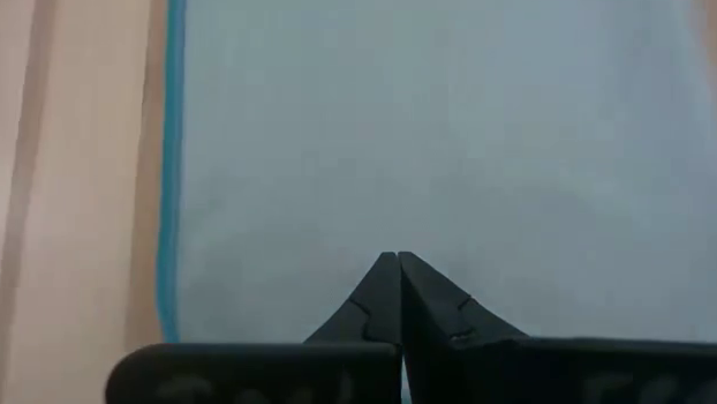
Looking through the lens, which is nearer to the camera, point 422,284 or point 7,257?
point 422,284

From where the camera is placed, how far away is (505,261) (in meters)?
0.135

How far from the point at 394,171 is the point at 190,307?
0.282 ft

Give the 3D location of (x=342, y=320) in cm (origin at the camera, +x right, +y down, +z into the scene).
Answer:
(-0.3, 2.1, 6.6)

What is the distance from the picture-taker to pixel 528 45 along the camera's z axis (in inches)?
5.91

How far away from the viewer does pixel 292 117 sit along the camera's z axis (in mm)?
141

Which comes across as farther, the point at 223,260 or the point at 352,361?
the point at 223,260

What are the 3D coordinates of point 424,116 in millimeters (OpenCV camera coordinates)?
(25, -33, 143)

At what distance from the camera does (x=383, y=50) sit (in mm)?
147

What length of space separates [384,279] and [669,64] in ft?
0.512

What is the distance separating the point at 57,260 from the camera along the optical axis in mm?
129

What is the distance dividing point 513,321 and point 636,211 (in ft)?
0.209

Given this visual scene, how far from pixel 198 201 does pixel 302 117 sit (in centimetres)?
4.9

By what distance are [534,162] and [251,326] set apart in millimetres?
118

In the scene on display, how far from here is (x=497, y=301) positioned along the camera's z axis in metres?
0.132

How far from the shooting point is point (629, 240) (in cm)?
13.8

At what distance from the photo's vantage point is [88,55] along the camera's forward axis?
0.143 m

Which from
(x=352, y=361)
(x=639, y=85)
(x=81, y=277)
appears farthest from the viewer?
(x=639, y=85)

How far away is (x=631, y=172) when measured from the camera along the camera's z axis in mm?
142

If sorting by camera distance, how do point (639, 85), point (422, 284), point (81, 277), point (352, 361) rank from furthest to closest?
point (639, 85)
point (81, 277)
point (422, 284)
point (352, 361)

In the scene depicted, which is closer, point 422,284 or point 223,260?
point 422,284

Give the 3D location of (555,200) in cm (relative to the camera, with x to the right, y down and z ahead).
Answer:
(7.3, -0.1, 13.9)

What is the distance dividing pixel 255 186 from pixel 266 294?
0.127ft
